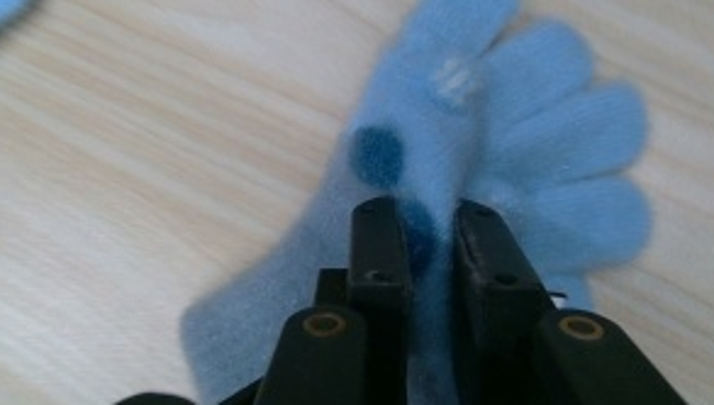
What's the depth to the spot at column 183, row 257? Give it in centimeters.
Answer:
12.7 centimeters
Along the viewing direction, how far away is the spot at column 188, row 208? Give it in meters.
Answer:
0.128 meters
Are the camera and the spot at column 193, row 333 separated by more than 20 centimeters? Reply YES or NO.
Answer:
NO
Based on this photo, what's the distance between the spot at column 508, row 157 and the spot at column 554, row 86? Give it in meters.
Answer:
0.017 meters
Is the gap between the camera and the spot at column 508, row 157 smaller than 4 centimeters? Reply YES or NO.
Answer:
NO
